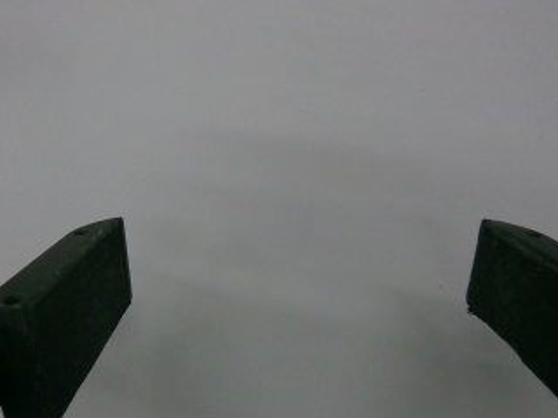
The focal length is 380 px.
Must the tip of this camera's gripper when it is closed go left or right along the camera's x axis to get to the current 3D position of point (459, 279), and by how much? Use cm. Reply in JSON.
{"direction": "right", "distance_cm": 5.0}

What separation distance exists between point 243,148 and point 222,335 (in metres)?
0.07

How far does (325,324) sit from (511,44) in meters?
0.18

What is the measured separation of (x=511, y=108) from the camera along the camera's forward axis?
162 mm

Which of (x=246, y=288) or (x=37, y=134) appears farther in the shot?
(x=37, y=134)

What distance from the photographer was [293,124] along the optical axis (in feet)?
0.50

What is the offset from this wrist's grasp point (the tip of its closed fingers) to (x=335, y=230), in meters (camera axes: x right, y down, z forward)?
(0.014, 0.001, 0.012)

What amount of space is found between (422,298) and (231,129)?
0.09 meters

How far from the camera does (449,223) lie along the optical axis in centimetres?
12.8

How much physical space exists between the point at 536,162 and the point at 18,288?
16.5cm

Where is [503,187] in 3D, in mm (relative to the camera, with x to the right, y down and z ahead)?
(80, -8, 138)

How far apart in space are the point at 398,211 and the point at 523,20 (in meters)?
0.15

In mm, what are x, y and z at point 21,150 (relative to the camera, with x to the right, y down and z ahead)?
(-99, -23, 141)

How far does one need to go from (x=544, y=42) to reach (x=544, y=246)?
169 millimetres

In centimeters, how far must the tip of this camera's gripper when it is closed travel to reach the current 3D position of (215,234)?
2.7

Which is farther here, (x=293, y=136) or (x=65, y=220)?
(x=293, y=136)

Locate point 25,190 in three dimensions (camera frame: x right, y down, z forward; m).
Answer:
(-0.090, -0.007, 0.130)

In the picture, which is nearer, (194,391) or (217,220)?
(194,391)

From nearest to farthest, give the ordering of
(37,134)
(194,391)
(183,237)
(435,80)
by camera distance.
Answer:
(194,391) → (183,237) → (37,134) → (435,80)

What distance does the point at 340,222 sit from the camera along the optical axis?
0.415ft

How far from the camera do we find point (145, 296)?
0.359 ft

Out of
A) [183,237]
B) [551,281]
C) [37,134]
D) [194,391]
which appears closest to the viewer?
[551,281]

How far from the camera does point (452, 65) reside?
0.589 ft

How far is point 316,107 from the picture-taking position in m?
0.16

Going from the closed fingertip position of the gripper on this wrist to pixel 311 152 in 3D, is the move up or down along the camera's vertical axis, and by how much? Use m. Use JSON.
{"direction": "up", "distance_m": 0.028}

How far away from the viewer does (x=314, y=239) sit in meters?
0.12

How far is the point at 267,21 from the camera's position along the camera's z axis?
0.20 meters
